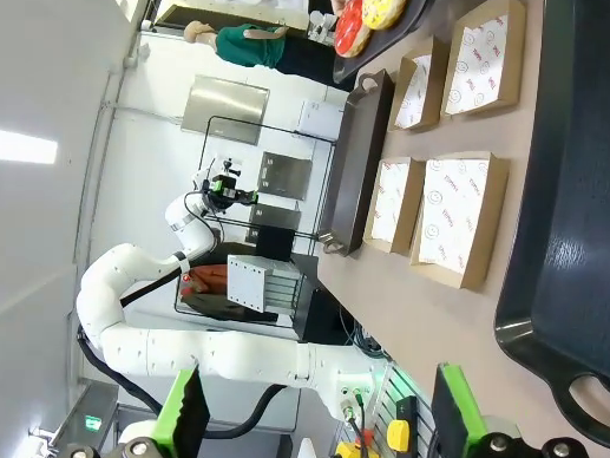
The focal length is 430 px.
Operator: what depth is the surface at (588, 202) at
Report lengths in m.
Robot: 0.287m
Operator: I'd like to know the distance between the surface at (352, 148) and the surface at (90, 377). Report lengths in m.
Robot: 4.696m
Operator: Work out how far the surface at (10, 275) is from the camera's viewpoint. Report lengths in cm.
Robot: 257.5cm
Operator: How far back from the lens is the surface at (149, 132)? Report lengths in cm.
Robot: 437.7cm
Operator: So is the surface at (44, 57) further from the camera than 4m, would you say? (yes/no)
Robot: no
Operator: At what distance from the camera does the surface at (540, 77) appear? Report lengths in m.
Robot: 0.330m
